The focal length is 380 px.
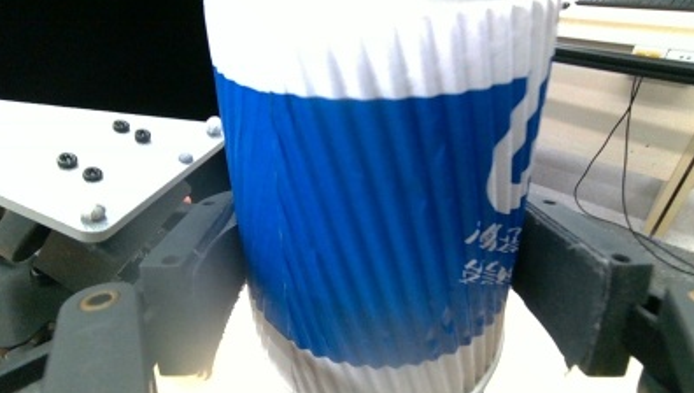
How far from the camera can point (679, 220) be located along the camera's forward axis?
1469 millimetres

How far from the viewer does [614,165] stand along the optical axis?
4.690 ft

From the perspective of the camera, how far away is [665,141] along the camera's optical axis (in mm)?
1282

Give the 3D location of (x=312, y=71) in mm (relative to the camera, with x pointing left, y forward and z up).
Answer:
(5, 51, 17)

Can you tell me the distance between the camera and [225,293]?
0.08m

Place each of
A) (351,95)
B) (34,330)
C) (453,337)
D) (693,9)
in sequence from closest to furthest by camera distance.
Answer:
(351,95)
(453,337)
(34,330)
(693,9)

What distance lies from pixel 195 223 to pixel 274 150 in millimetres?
29

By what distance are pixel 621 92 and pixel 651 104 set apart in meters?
0.09

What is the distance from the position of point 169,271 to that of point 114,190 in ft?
0.16

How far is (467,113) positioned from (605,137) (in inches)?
64.46

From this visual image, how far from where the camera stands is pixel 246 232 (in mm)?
73

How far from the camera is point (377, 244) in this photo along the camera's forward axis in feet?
0.20

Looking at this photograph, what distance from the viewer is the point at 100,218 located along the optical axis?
8.9 centimetres

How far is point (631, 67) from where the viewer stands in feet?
3.10

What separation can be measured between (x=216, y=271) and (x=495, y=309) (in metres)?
0.06

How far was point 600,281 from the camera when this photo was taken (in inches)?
2.71

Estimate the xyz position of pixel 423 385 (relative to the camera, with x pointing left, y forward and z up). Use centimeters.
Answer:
(-1.5, 7.4, -3.6)

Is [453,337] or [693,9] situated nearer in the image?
[453,337]

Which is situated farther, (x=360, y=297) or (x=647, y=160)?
(x=647, y=160)

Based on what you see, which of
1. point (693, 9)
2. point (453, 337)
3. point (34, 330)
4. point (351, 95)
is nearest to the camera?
point (351, 95)

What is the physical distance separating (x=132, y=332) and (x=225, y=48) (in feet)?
0.14

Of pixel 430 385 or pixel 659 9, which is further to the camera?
pixel 659 9

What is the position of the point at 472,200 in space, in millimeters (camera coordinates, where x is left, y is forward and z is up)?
(-20, 61, -1)
